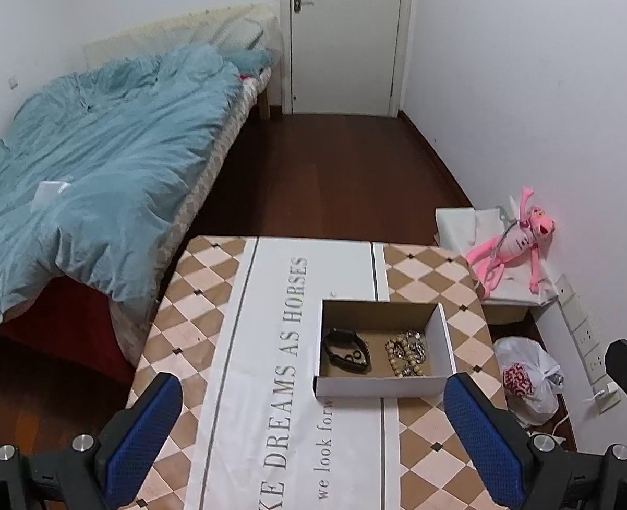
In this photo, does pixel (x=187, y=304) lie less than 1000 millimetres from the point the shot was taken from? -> Yes.
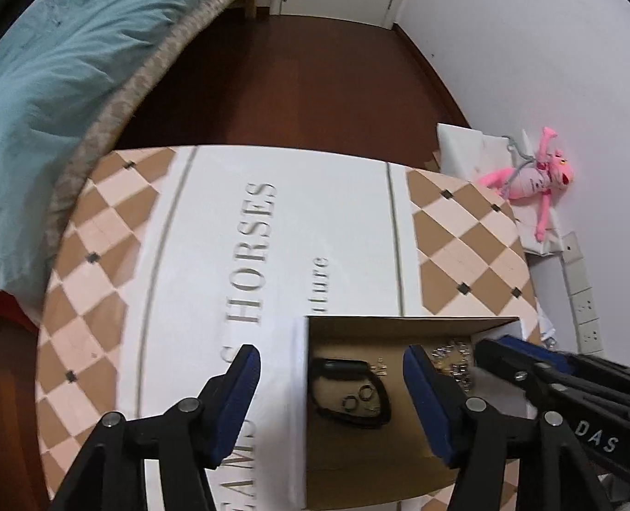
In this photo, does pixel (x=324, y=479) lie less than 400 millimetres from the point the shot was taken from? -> Yes.
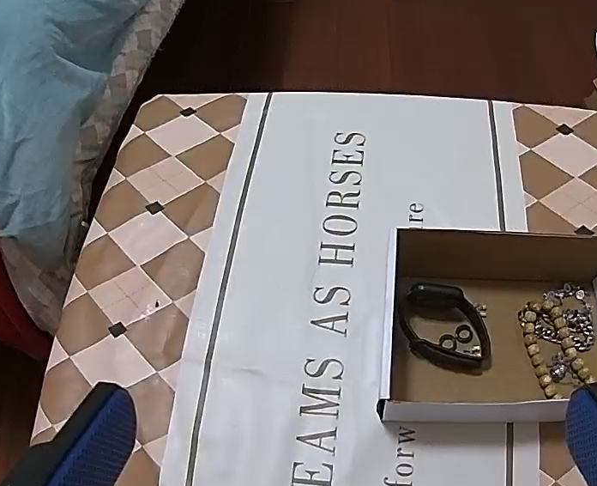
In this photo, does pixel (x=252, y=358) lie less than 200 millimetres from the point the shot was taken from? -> No.
